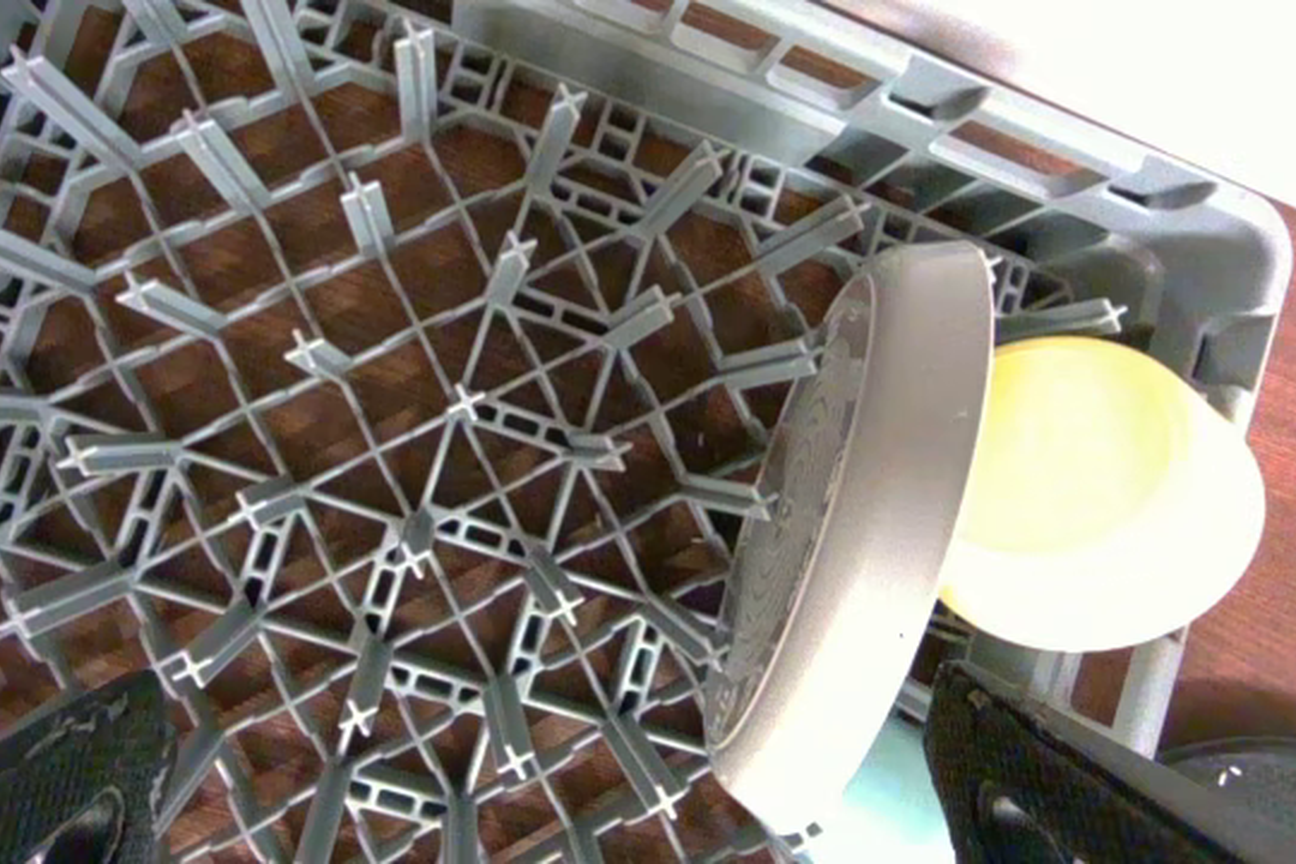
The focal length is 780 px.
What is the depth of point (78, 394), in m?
0.311
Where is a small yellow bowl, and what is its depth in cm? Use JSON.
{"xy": [1112, 517], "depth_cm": 24.9}
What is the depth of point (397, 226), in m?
0.332
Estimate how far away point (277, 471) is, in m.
0.324
